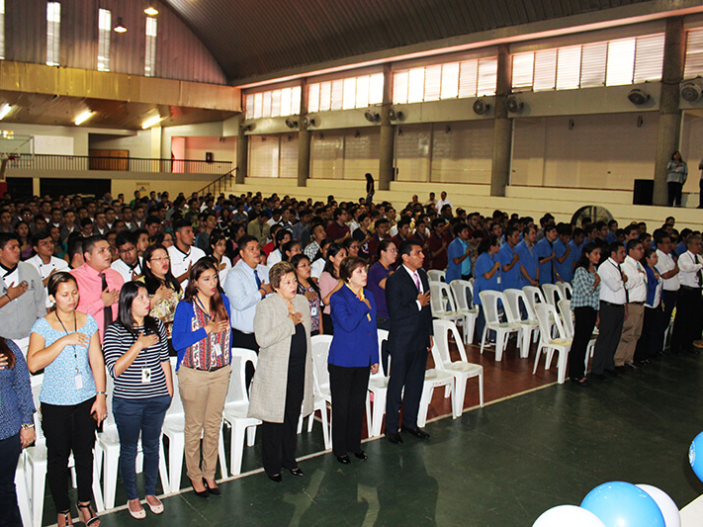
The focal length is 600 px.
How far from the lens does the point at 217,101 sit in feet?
92.1

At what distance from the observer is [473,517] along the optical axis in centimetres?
403

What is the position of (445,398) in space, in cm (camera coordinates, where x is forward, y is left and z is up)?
(634, -99, -143)

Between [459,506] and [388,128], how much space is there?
18595 mm

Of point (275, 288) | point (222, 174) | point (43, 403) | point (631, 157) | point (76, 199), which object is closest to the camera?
point (43, 403)

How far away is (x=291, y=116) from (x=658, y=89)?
15336 millimetres

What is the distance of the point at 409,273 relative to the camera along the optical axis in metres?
5.10

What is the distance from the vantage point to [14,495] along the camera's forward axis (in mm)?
3324

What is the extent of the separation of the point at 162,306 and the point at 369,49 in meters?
18.6

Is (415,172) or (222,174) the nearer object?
(415,172)

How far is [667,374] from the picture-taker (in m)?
7.55

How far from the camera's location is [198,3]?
24558 mm

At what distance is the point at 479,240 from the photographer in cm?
1072

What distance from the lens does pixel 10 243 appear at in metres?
5.05

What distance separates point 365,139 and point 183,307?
21115 mm

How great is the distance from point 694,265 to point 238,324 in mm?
6414

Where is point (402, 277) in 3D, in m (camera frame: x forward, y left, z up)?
(5.04, -0.43, -0.12)

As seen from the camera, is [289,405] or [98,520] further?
[289,405]

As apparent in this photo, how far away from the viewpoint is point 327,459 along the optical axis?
4782 millimetres

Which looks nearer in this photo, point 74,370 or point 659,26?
point 74,370

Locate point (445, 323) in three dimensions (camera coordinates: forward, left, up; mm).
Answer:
(6001, -938, -603)

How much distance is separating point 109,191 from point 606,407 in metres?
25.5

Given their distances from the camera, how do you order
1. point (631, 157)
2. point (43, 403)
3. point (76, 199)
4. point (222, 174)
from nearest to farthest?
1. point (43, 403)
2. point (76, 199)
3. point (631, 157)
4. point (222, 174)
